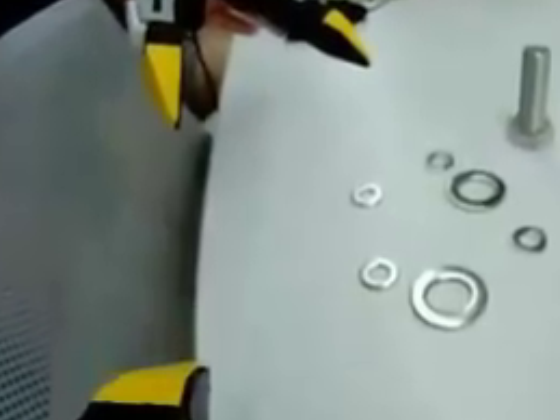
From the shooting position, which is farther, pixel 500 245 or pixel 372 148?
pixel 372 148

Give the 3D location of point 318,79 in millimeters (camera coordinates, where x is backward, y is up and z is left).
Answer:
(-417, 121, -33)

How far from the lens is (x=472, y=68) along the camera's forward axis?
1.222 feet

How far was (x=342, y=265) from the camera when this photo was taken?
23.5 cm

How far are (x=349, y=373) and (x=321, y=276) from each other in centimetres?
5.9

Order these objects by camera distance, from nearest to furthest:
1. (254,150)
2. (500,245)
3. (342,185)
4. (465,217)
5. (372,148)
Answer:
(500,245) < (465,217) < (342,185) < (372,148) < (254,150)

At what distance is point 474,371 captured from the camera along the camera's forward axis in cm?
16.9

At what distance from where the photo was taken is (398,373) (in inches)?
7.08

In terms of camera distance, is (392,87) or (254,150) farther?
(392,87)

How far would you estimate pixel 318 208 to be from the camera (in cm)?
27.3

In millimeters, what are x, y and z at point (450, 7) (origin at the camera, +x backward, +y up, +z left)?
(-519, 262, -207)

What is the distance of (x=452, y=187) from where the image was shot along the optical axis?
0.845ft

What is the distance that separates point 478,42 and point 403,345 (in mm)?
355

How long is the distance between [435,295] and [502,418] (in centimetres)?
6.9

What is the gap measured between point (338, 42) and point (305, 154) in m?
0.083

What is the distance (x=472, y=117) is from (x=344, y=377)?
21.8 centimetres

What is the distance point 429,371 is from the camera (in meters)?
0.176

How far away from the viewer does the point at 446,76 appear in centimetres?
36.8

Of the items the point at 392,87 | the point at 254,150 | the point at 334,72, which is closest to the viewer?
the point at 254,150

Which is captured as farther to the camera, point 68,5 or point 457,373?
point 68,5

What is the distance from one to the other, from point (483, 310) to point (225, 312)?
126mm

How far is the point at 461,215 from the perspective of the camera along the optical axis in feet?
0.780

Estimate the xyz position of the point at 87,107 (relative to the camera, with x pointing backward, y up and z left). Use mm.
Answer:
(-255, 57, 119)
